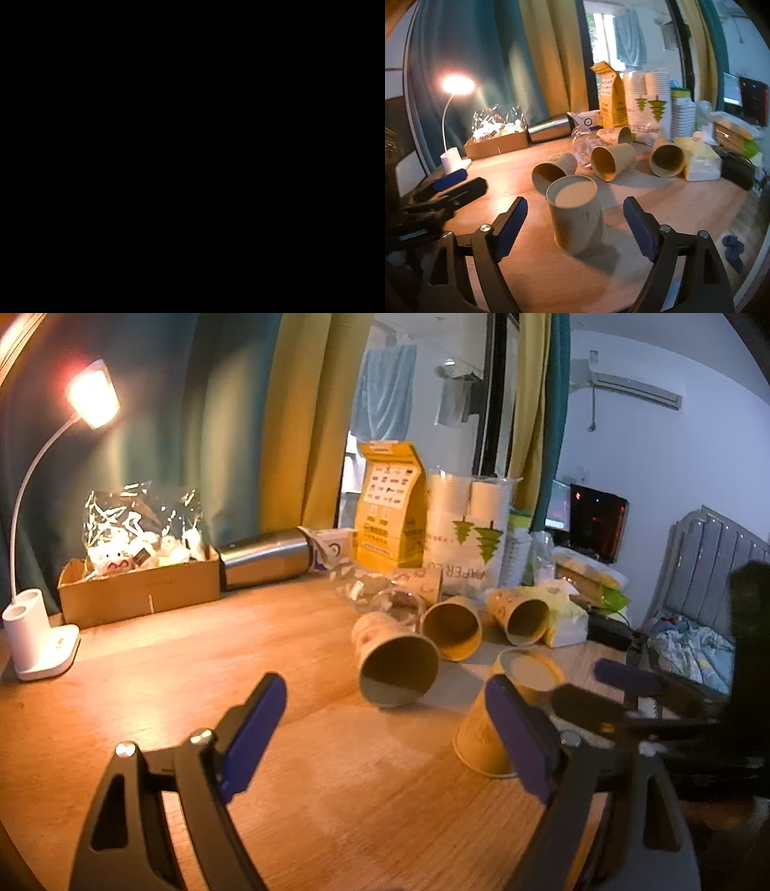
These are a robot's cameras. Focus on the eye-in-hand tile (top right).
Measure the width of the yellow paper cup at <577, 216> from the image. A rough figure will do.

About 2 in, judging by the image.

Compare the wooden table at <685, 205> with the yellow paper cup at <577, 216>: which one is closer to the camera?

The yellow paper cup is in front.

